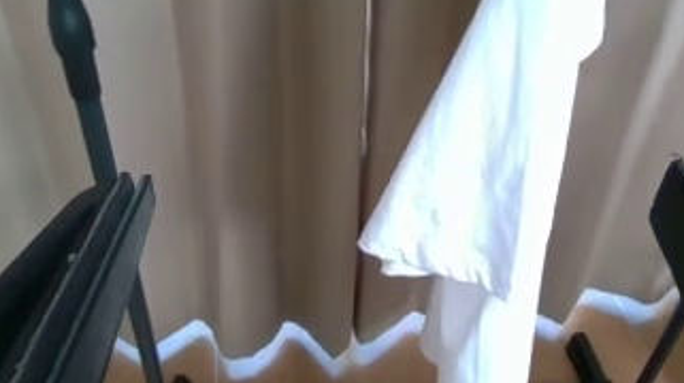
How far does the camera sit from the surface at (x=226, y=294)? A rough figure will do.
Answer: 118cm
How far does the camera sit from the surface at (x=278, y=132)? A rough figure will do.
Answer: 104cm
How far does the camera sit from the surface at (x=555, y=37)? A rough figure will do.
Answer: 42cm
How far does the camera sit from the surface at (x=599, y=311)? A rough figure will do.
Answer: 144cm
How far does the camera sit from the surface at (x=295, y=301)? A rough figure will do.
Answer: 128cm
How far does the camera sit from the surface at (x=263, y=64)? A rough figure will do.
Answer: 95cm
